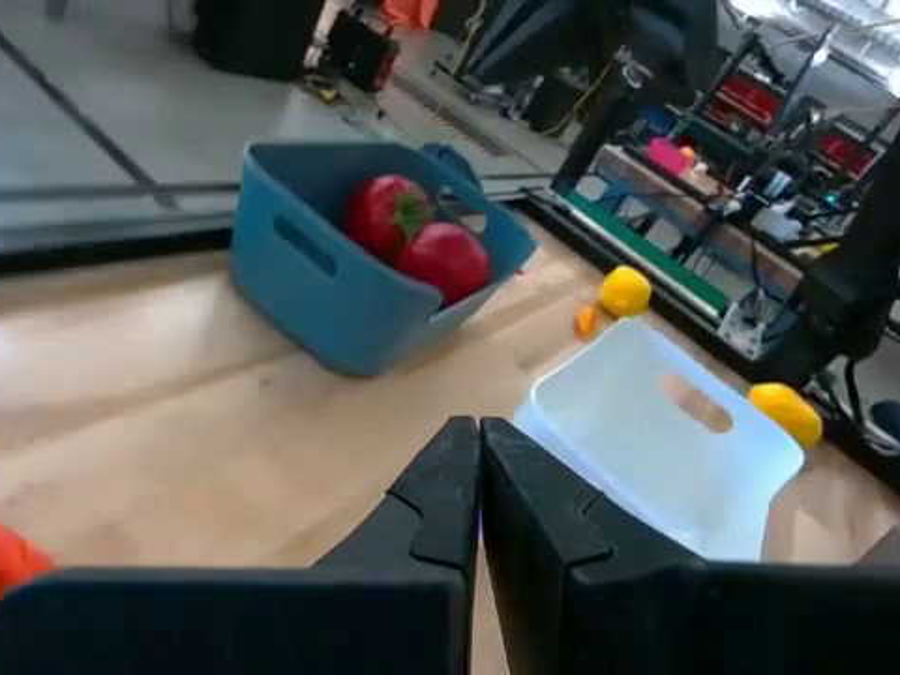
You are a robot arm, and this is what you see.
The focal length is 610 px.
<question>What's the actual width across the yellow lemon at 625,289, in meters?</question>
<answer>That'd be about 0.05 meters.</answer>
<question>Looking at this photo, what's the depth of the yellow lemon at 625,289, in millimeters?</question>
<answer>The yellow lemon at 625,289 sits about 623 millimeters away.</answer>
